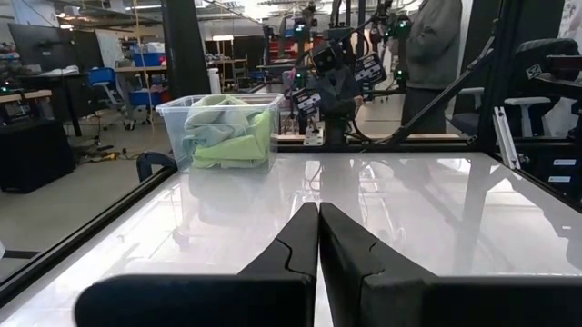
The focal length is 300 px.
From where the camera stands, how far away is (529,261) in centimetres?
34.8

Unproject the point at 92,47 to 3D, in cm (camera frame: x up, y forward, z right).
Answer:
(164.3, 401.2, -276.4)

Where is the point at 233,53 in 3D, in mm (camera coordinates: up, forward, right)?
(1672, 4313, -879)

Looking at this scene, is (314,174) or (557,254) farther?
(314,174)

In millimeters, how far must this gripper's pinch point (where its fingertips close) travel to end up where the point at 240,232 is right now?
345

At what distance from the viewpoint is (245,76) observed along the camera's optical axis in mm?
4340

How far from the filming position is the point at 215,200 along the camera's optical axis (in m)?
0.537

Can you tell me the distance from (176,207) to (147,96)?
467.1 centimetres

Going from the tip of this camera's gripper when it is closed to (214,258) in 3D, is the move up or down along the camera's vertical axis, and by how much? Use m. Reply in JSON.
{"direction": "down", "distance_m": 0.100}

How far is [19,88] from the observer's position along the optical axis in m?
3.100

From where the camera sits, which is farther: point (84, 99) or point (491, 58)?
point (84, 99)

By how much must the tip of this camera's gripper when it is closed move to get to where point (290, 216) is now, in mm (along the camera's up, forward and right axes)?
(-61, 363, -14)

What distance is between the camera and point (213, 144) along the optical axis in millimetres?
647

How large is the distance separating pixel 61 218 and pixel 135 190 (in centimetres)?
227.4

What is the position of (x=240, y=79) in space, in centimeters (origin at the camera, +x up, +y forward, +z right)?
(128.5, 432.2, -77.3)

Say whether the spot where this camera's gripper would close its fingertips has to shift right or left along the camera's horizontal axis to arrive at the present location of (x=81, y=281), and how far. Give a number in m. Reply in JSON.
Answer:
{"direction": "left", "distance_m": 0.264}

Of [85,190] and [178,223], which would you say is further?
[85,190]

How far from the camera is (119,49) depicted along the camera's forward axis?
13.914 feet

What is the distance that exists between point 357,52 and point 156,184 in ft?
1.592

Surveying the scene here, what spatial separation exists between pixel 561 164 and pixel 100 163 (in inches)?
155.19

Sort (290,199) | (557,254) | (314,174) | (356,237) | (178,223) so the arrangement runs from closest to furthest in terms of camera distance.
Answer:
1. (356,237)
2. (557,254)
3. (178,223)
4. (290,199)
5. (314,174)

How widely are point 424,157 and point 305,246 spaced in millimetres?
693

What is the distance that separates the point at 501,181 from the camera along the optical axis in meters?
0.557

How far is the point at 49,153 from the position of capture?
2.941 meters

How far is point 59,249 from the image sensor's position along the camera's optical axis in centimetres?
39.5

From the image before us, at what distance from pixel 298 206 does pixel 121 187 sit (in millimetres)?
2789

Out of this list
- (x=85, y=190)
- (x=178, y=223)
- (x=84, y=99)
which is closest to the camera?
(x=178, y=223)
